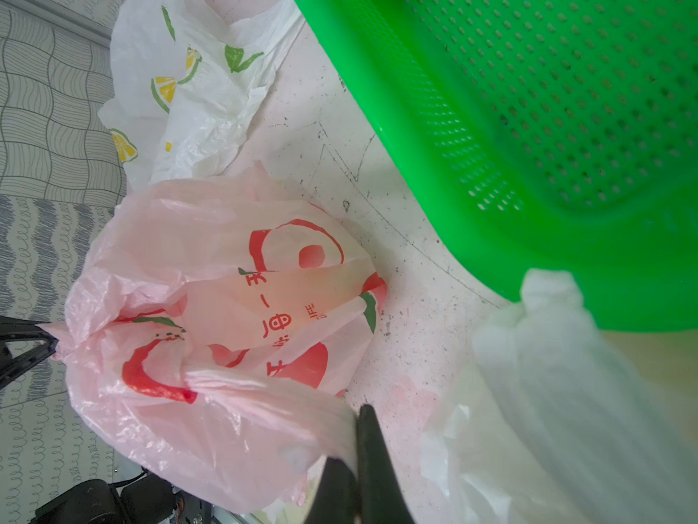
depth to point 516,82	18.8 centimetres
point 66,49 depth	58.8 centimetres
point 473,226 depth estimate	11.9 centimetres
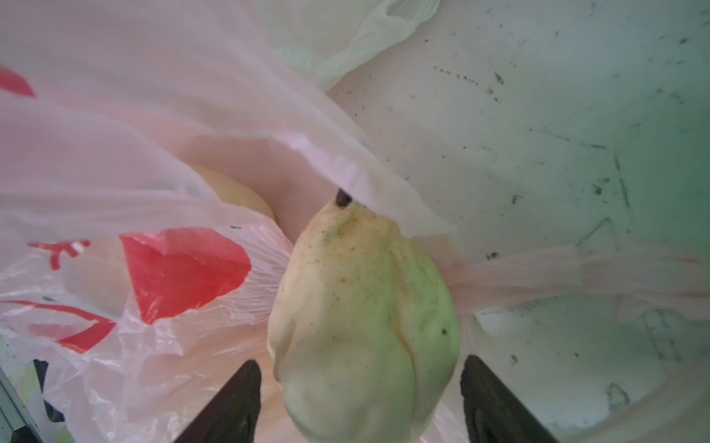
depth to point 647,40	10.3 centimetres
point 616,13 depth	10.6 centimetres
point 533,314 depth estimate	12.3 centimetres
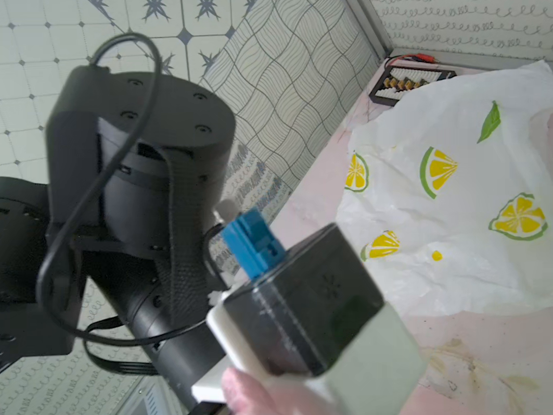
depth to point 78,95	13.8 centimetres
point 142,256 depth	16.2 centimetres
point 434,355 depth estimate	40.7 centimetres
